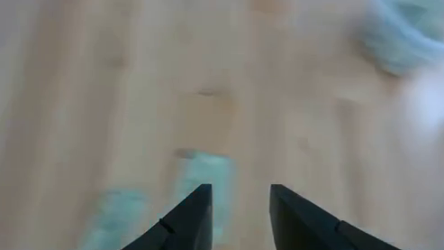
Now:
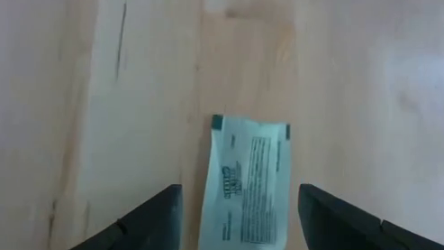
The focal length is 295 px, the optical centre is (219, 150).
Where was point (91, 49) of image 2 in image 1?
[117, 110]
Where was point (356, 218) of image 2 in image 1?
on the gripper
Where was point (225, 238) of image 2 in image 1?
hidden
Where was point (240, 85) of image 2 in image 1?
[202, 136]
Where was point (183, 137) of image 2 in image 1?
[166, 164]
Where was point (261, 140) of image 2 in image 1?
[212, 168]
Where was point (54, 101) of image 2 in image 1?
[93, 139]
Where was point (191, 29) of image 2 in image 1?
[176, 101]
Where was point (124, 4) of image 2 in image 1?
[138, 85]
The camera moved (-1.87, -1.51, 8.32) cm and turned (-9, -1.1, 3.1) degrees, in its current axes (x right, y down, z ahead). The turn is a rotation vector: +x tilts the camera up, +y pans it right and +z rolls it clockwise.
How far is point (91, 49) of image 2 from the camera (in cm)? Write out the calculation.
In image 1: (117, 110)
Lens distortion: small
Corrected for the turn = (117, 110) rotated by (9, 1.1, -3.1) degrees = (117, 68)
Shift in x = 117 − 91 = 26 px
Pixels from centre = 117 − 219 = -102 px
Depth = (focal length × move right − pixels from centre × move ahead) ÷ shift = (295 × (-1.87) − (-102) × 8.32) ÷ 26 = (-551.65 − (-848.64)) ÷ 26 = 296.99 ÷ 26 = 11.4 cm
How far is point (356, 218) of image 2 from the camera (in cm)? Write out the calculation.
In image 1: it moves with the camera, so can't triangulate
Depth by eye ≈ 7.7 cm
